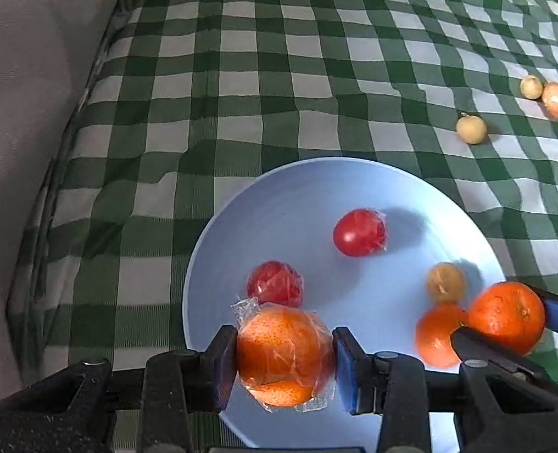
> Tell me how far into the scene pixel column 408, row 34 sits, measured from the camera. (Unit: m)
0.381 m.
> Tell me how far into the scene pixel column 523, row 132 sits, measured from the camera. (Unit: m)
0.337 m.
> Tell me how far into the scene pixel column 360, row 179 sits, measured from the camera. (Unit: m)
0.263 m.
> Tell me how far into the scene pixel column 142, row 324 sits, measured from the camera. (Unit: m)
0.218 m.
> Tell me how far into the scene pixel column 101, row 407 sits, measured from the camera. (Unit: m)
0.073 m.
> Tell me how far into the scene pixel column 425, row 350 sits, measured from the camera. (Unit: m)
0.211 m.
